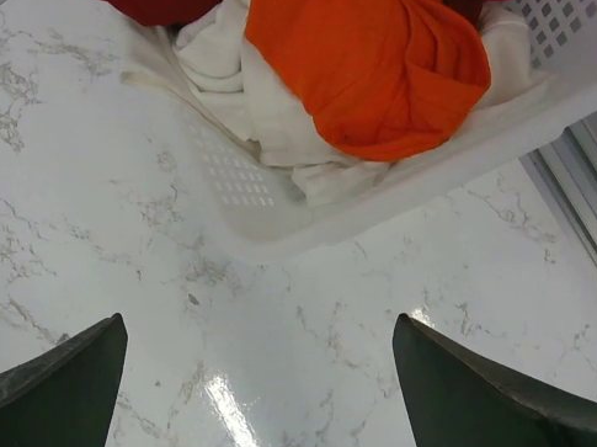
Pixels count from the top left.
To grasp the white slotted basket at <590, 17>, the jaws have to slide right.
Distance from the fingertips to the orange cloth at <387, 69>: 0.206m.
Along where the gripper points, the separation between its tips and the white slotted basket is 0.196m.
